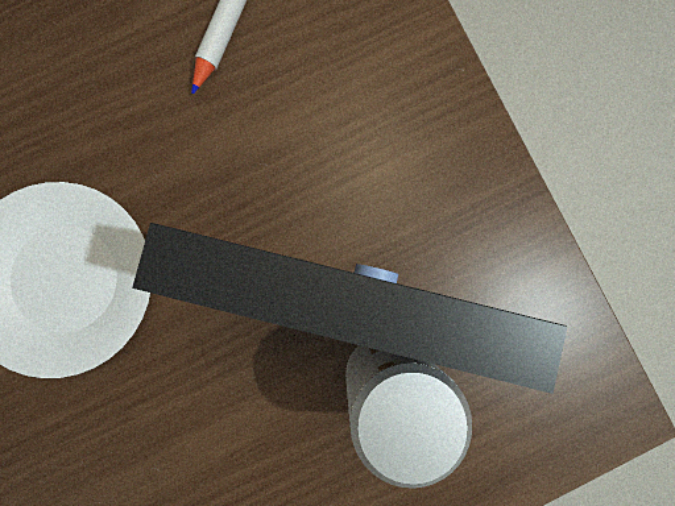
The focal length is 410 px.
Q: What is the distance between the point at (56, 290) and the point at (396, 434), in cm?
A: 29.8 centimetres
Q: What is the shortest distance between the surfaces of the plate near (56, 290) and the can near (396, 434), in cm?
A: 16.7 centimetres
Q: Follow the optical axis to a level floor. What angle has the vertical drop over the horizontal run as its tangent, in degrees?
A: 87 deg
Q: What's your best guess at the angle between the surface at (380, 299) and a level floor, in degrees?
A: 0 deg
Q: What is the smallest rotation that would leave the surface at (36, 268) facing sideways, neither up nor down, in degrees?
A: 90 deg
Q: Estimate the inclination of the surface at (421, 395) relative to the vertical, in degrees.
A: 90 deg
